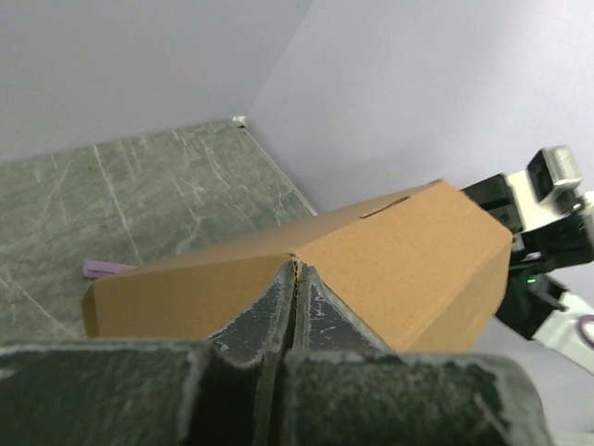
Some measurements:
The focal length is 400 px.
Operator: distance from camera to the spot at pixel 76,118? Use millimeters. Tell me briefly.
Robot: The spot at pixel 76,118 appears at a camera distance of 623 mm.
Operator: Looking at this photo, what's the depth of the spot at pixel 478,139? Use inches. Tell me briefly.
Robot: The camera is separated from the spot at pixel 478,139 by 27.1 in.
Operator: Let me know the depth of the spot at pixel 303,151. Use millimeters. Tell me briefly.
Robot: Measured from the camera, the spot at pixel 303,151 is 912 mm away.
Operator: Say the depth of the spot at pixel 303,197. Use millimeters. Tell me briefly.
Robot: Along the camera's viewing axis, the spot at pixel 303,197 is 900 mm out.
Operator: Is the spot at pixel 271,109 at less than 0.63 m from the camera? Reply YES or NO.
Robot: NO
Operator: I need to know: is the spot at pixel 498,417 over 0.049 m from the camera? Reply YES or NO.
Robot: NO
